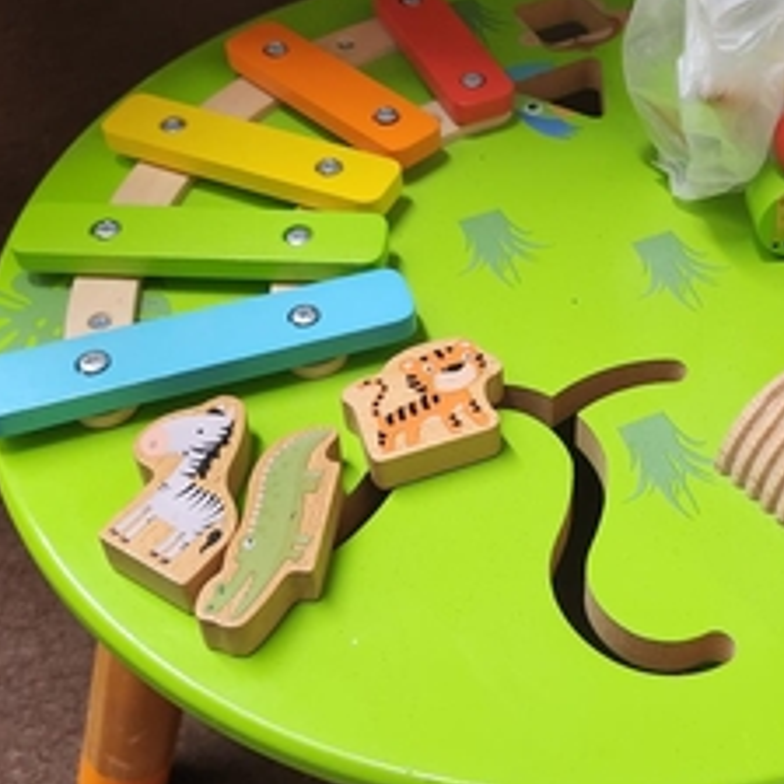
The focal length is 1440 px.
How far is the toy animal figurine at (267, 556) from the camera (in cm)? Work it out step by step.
Edges: (330, 428), (228, 655)
Physical span ~ 9.1 cm
Span in pixels = sqrt((330 - 228)**2 + (655 - 428)**2) = 249 px
Depth = focal length * physical span / span in pixels = 1440 * 9.1 / 249 = 52.6 cm
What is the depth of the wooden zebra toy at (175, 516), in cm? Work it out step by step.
Edges: (230, 396), (156, 594)
Physical span ~ 7.9 cm
Span in pixels = sqrt((230 - 156)**2 + (594 - 396)**2) = 211 px
Depth = focal length * physical span / span in pixels = 1440 * 7.9 / 211 = 53.9 cm
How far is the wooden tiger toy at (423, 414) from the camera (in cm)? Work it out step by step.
Edges: (347, 423), (503, 374)
Physical span ~ 6.5 cm
Span in pixels = sqrt((503 - 347)**2 + (423 - 374)**2) = 164 px
Depth = focal length * physical span / span in pixels = 1440 * 6.5 / 164 = 57.1 cm
